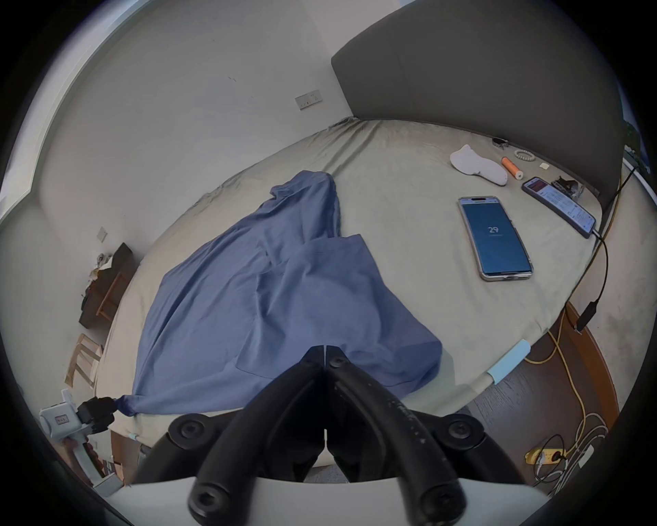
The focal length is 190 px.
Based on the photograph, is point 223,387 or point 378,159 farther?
point 378,159

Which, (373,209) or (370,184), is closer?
(373,209)

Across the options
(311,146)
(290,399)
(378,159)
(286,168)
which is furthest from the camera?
(311,146)

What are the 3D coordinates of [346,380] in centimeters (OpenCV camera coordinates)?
(0.7, 4.9, 7.1)

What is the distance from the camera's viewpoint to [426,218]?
0.880 feet

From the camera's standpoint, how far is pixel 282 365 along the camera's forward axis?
0.612 feet

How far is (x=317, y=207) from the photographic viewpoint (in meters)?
0.35

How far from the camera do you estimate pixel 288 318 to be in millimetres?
221

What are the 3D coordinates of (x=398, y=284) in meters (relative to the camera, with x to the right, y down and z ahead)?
(0.082, 0.025, 0.219)

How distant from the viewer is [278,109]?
40.24 inches

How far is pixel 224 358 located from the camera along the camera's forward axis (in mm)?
230

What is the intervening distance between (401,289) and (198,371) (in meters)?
0.32

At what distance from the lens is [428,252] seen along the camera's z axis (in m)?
0.23

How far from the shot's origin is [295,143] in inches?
45.25

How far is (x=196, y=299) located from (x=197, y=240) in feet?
1.19

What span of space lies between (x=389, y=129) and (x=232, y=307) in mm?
825

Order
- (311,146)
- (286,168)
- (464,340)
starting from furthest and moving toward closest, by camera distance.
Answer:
(311,146), (286,168), (464,340)

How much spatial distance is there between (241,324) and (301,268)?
0.413ft

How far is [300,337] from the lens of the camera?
0.20m

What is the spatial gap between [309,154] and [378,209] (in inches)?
23.88

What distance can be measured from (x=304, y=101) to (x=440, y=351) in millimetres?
1507

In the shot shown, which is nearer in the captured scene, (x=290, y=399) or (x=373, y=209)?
(x=290, y=399)

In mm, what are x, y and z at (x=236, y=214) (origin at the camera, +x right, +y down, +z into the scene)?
(-313, -168, 602)
